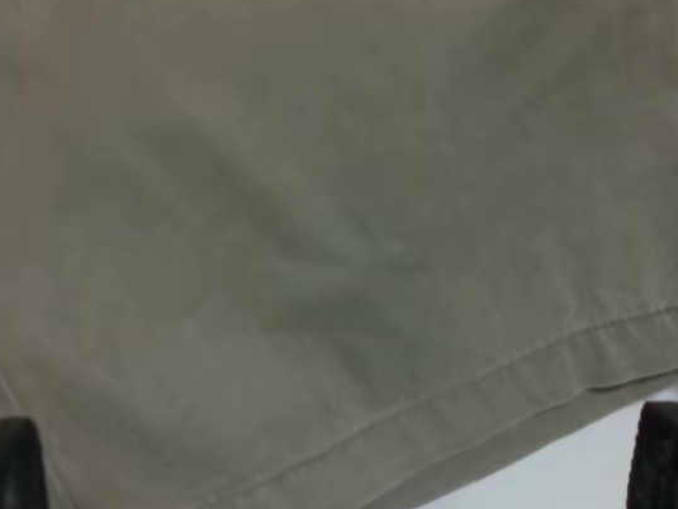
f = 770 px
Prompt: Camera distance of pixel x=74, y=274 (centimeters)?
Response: Approximately 20.2cm.

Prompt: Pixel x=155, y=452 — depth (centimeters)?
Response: I'd estimate 21.2cm.

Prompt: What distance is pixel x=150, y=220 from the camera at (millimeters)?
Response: I'd estimate 206mm.

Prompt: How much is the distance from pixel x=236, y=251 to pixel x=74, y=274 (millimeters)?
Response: Somewhere around 43mm.

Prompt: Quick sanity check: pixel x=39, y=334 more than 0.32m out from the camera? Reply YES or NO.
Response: NO

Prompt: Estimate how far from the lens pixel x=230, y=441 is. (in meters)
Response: Estimated at 0.218m.

